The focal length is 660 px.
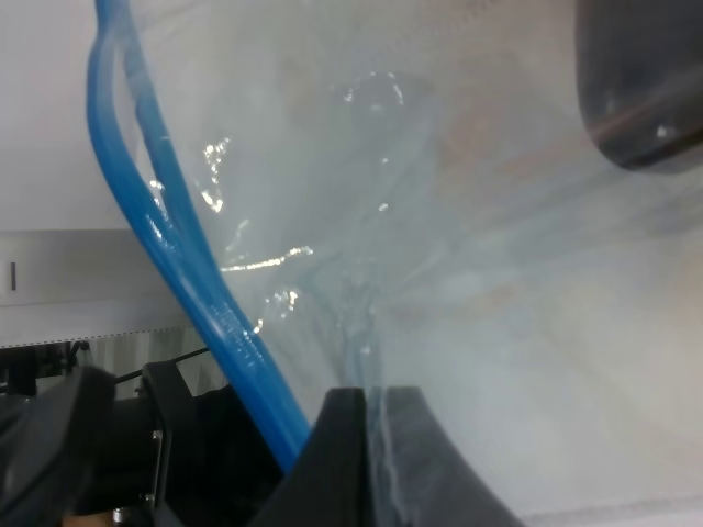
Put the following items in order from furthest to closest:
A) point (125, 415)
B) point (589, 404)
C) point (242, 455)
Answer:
point (242, 455)
point (589, 404)
point (125, 415)

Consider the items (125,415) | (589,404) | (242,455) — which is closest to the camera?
(125,415)

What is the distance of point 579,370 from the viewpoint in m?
0.28

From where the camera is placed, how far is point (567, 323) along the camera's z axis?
281 millimetres

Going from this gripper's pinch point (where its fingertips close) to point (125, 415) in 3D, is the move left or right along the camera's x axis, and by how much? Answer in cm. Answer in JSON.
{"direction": "left", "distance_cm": 4.1}

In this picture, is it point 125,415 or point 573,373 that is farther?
point 573,373

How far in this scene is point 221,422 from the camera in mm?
714

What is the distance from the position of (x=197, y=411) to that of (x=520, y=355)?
1.488 feet

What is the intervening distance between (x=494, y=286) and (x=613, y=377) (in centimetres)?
6.2

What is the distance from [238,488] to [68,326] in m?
1.23

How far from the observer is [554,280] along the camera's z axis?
0.29 m

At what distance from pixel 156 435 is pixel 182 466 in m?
0.04

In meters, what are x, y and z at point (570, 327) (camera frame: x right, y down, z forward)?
(0.093, 0.025, 0.280)

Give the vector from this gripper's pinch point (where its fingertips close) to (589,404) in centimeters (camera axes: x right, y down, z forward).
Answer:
(9.3, 2.5, 15.0)

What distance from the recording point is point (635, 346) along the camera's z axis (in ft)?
0.87

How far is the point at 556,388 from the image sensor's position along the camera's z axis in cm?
27.9

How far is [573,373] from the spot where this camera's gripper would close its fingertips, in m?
0.18

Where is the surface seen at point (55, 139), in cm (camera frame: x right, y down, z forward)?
(-42.9, -18.7, 97.6)

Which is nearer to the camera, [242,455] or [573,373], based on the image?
[573,373]

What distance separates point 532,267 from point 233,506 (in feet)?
1.70

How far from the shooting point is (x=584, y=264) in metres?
0.28

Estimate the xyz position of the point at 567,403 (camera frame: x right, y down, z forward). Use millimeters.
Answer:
(90, 56, 275)

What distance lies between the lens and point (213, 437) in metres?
0.70

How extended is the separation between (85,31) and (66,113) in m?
0.15

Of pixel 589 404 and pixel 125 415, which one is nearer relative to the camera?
pixel 125 415

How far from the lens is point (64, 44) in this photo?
836mm
